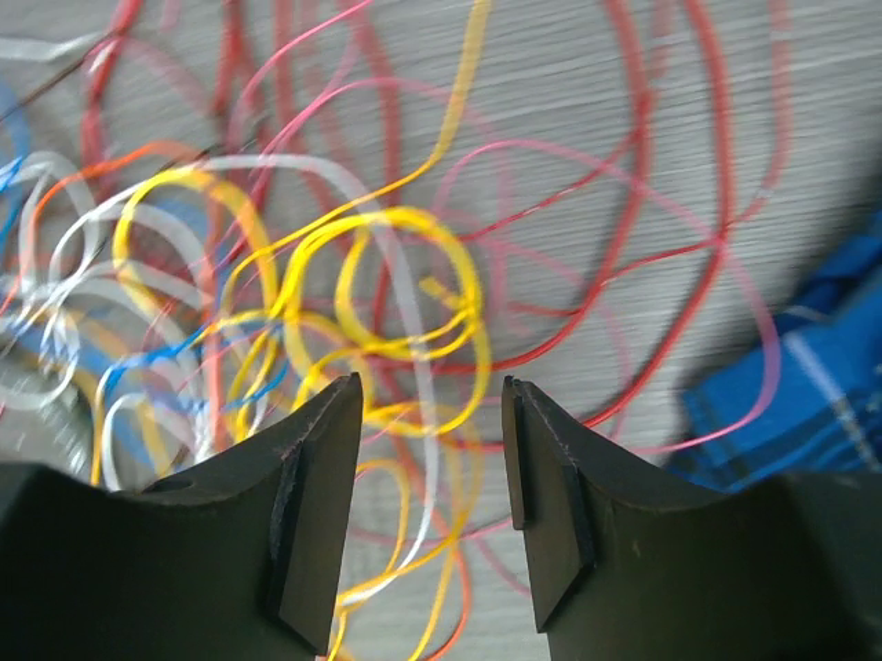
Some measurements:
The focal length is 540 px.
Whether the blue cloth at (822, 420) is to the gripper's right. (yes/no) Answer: Yes
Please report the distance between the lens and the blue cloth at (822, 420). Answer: Maybe 0.174 metres.
